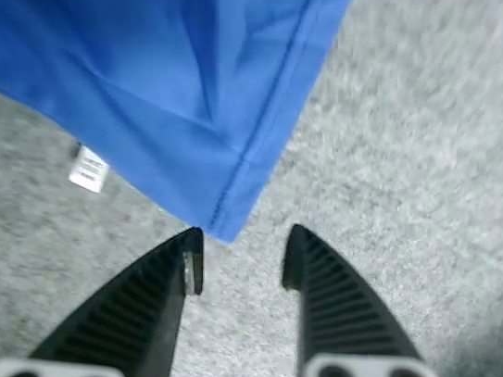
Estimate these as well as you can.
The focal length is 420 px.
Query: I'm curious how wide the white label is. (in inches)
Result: 0.6 inches
